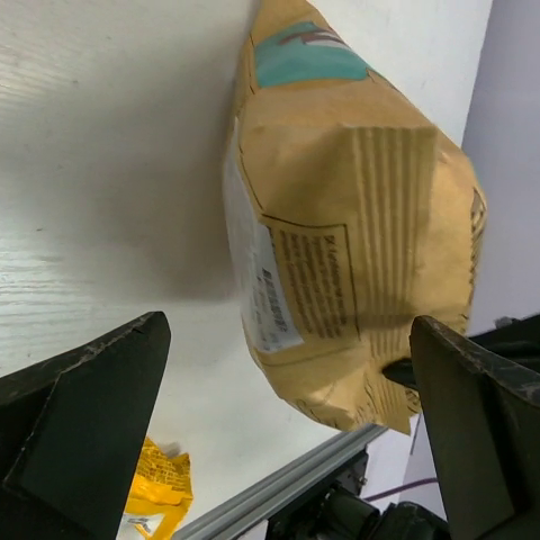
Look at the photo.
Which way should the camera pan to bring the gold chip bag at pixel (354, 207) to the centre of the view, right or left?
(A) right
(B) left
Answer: (A) right
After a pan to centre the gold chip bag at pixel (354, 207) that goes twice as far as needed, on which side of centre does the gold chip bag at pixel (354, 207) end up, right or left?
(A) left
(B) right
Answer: (A) left
